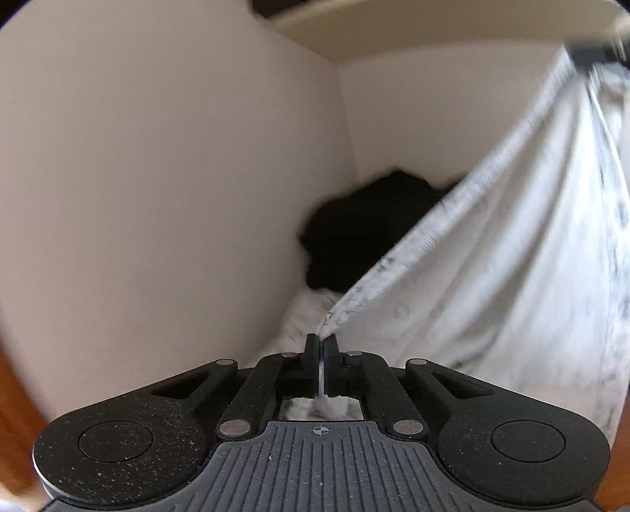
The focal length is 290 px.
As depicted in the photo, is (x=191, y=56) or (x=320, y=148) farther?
(x=320, y=148)

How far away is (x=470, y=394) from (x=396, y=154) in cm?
54.2

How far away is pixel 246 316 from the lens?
1.082 feet

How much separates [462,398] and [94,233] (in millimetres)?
247

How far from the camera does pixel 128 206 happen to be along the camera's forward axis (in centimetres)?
20.4

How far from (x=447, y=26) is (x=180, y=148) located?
421 millimetres

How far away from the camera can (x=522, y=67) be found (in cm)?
36.8

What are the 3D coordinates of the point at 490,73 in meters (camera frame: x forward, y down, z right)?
(0.402, -0.365, 0.323)

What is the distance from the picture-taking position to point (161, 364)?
8.88 inches

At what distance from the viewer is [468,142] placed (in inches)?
18.90

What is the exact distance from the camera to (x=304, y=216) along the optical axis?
17.62 inches

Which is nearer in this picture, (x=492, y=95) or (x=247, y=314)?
(x=247, y=314)

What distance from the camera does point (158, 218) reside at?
23.3 centimetres

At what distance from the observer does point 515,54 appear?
36.0cm

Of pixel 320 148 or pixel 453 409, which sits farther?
pixel 320 148

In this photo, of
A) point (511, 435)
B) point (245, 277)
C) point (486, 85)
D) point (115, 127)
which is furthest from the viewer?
point (486, 85)

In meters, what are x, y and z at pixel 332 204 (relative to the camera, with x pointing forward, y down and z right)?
(0.413, -0.085, 0.018)

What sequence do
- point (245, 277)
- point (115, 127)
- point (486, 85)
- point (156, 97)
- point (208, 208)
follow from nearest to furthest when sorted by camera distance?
point (115, 127), point (156, 97), point (208, 208), point (245, 277), point (486, 85)

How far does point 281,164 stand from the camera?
1.301 feet

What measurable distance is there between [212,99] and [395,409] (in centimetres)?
33.8

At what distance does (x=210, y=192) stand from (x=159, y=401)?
260 millimetres

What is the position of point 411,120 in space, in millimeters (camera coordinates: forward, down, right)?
(504, -280, 175)
